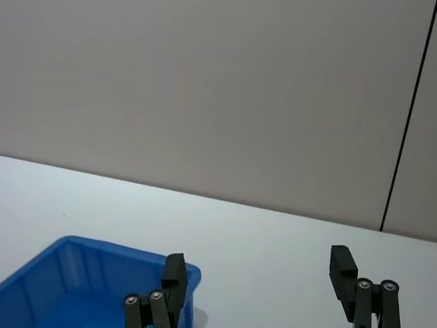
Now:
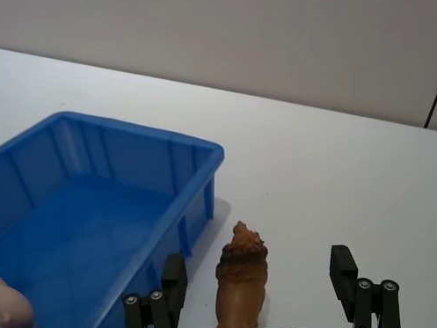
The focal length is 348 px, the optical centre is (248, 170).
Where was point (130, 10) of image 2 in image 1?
[127, 131]
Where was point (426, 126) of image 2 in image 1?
[381, 229]
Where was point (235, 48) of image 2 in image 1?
[215, 164]
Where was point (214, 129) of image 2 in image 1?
[196, 238]
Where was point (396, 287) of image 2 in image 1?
on the gripper
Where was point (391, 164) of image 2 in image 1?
hidden
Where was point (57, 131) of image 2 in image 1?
[62, 254]
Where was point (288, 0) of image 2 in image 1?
[258, 129]
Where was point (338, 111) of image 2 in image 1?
[306, 215]
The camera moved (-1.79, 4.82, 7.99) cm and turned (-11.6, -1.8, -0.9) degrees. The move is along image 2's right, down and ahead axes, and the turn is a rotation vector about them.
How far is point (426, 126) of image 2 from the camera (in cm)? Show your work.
Match in image 1: (381, 229)
Lens distortion: small
With the camera's turn undone = (381, 229) rotated by (11.6, 1.8, 0.9) degrees = (391, 160)
Shift in x = 391 − 426 = -35 px
Pixels from centre = 391 − 248 = 143 px
Depth = (focal length × move right − pixels from centre × move ahead) / shift = (348 × (-1.79) − 143 × 7.99) / (-35) = (-622.92 − 1142.57) / (-35) = -1765.49 / (-35) = 50.4 cm
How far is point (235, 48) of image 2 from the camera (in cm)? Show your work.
Match in image 1: (215, 164)
Lens distortion: small
With the camera's turn undone = (215, 164) rotated by (11.6, 1.8, 0.9) degrees = (226, 92)
Shift in y = 92 − 48 = 44 px
Pixels from centre = 92 − 170 = -78 px
Depth = (focal length × move down − pixels from centre × move ahead) / shift = (348 × 4.82 − (-78) × 7.99) / 44 = (1677.36 − (-623.22)) / 44 = 2300.58 / 44 = 52.3 cm
